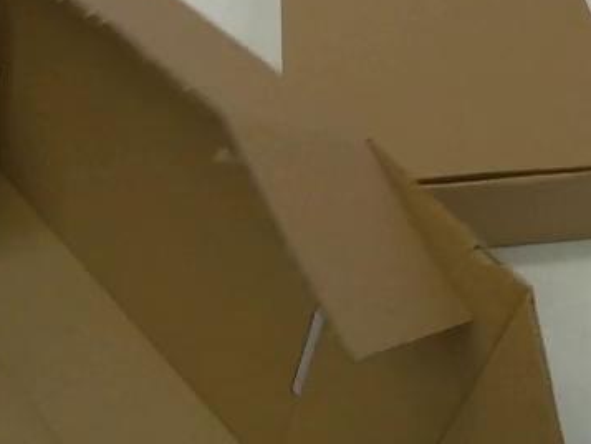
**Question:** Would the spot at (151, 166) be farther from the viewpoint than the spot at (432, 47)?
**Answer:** no

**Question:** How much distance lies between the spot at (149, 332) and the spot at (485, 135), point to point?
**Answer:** approx 16.9 centimeters

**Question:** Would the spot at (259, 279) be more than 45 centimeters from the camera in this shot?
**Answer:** no

